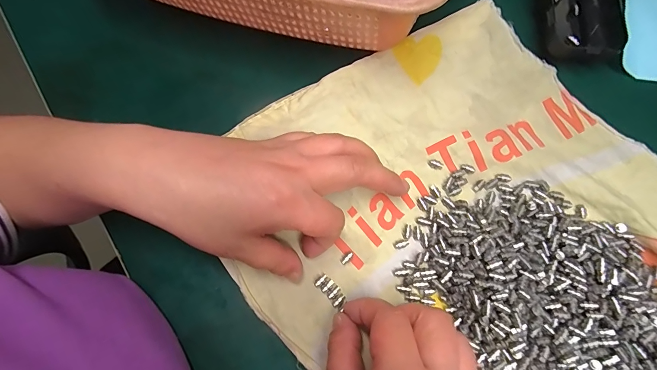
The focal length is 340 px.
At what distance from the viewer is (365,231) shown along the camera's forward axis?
0.244 metres

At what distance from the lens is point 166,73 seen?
30.9cm

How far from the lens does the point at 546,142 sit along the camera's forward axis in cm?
25.5

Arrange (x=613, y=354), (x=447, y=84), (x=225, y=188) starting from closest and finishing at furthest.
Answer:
1. (x=225, y=188)
2. (x=613, y=354)
3. (x=447, y=84)

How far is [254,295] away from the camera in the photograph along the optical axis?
0.231m

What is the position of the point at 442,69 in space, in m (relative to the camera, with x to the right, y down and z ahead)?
(0.092, -0.093, 0.272)

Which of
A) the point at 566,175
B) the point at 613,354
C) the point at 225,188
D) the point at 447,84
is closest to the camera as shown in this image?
the point at 225,188

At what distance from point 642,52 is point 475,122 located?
0.481ft

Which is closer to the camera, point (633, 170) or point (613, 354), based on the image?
point (613, 354)

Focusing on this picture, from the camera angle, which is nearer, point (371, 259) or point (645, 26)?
point (371, 259)

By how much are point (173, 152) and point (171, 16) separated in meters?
0.182

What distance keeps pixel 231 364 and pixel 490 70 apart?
0.952 ft

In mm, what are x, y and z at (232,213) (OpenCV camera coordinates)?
(-51, 15, 178)

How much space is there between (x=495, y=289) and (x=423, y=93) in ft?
0.500

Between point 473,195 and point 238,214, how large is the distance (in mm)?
170

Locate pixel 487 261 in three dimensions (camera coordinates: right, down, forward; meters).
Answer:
(0.104, 0.050, 0.220)

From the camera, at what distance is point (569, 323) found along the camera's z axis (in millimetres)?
214

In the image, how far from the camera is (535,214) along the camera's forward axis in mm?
238

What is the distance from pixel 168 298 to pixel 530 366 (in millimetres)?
239

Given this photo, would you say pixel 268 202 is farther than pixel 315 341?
No

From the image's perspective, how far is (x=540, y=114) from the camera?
26.1cm

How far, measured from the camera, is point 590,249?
0.737 ft

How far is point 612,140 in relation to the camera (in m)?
0.255
